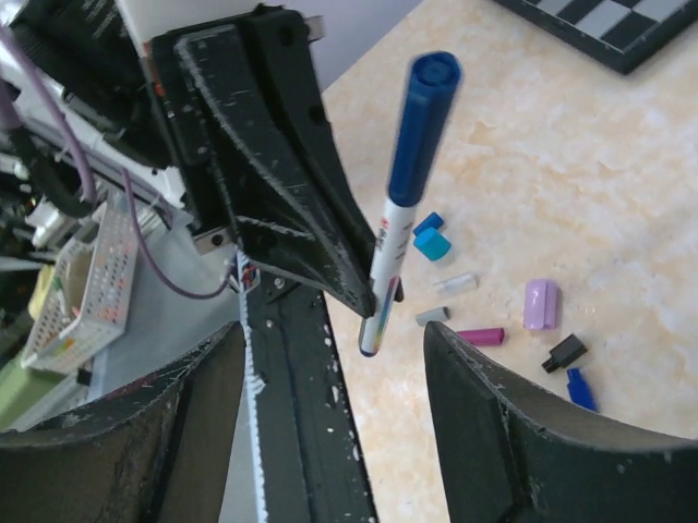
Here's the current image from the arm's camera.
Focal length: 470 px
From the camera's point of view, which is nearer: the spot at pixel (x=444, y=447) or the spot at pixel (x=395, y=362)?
the spot at pixel (x=444, y=447)
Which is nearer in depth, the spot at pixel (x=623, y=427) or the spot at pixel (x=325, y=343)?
the spot at pixel (x=623, y=427)
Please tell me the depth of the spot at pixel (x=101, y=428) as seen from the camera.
2.6 inches
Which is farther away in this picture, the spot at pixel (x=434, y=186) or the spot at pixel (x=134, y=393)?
the spot at pixel (x=434, y=186)
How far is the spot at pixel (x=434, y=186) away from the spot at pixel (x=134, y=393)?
18.3 inches
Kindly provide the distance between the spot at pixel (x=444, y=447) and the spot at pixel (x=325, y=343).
15.7 inches
